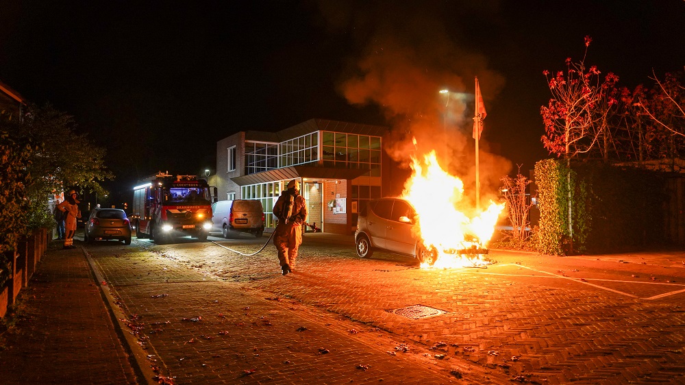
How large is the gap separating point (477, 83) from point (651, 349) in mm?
12196

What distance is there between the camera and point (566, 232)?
15.0m

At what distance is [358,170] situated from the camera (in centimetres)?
3041

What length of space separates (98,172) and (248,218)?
7.77 metres

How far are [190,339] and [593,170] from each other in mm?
14034

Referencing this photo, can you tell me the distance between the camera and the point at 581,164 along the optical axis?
49.4 ft

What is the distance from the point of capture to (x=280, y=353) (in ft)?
17.4

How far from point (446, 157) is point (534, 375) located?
15.7 meters

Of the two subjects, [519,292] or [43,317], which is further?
[519,292]

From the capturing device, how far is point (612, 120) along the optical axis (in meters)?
22.4

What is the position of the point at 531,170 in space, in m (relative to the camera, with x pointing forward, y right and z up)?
(19.64, 8.05, 0.92)

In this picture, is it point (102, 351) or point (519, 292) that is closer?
point (102, 351)

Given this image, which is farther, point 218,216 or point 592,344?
point 218,216

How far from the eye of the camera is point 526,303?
25.9 ft

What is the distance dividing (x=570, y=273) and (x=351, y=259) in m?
6.16

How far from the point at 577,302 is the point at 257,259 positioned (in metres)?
9.47

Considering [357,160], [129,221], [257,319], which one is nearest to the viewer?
[257,319]

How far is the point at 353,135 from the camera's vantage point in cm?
3225

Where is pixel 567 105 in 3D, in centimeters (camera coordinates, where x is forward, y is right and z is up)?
(1828, 890, 346)

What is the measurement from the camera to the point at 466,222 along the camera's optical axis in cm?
1246

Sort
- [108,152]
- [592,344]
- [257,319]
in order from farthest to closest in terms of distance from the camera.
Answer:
[108,152] > [257,319] > [592,344]

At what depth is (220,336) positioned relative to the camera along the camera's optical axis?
594cm

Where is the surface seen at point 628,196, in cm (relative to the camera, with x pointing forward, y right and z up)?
(1633, 1010, -16)
